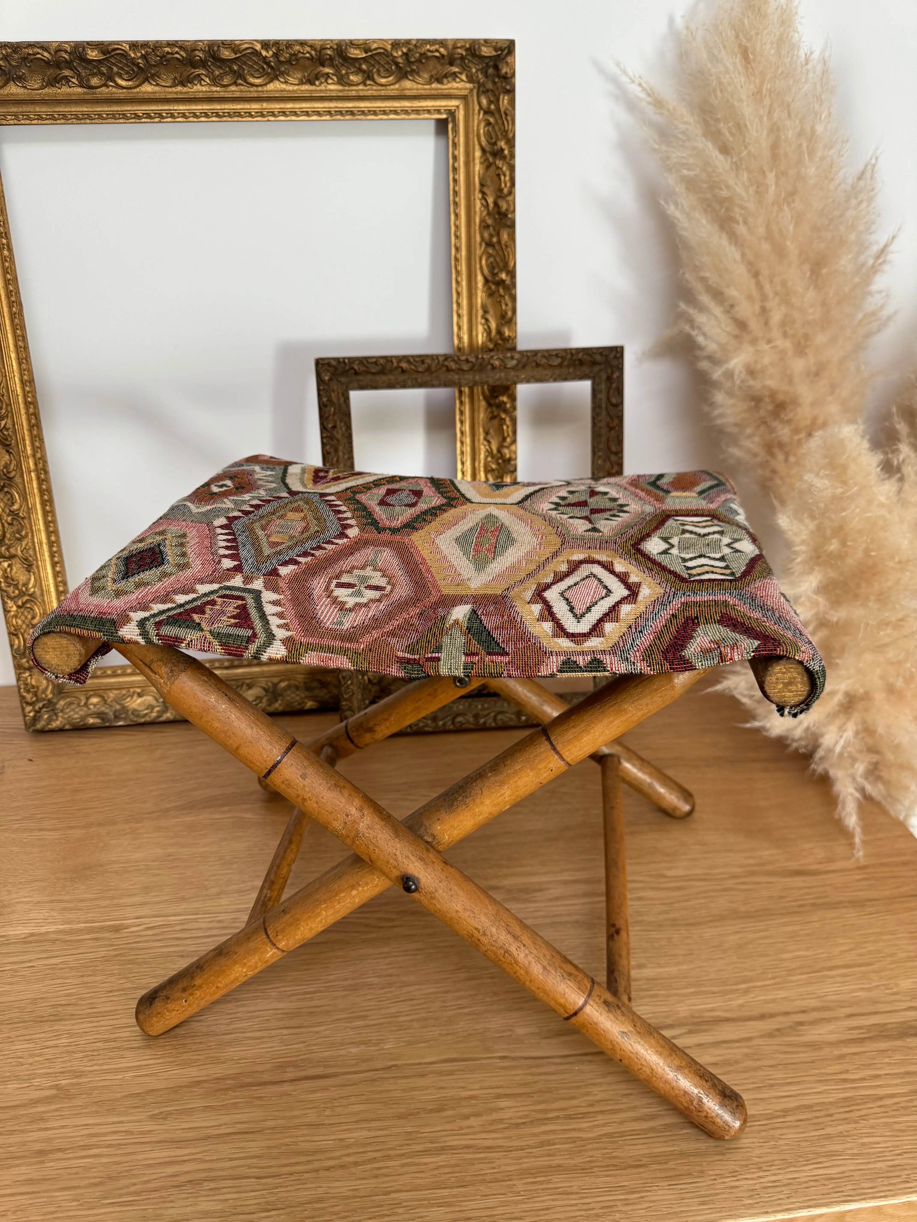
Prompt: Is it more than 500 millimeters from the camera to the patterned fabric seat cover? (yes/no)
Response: Yes.

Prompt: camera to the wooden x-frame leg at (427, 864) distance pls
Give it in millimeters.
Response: About 804 millimeters.

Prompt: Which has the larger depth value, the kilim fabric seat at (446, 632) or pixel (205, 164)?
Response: Pixel (205, 164).

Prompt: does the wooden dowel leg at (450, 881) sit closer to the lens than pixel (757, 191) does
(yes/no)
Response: Yes.

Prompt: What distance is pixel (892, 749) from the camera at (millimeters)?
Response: About 1058 millimeters.

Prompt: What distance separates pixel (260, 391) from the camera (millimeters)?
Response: About 1149 millimeters.

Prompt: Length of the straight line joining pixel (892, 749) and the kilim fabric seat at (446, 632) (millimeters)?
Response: About 430 millimeters.

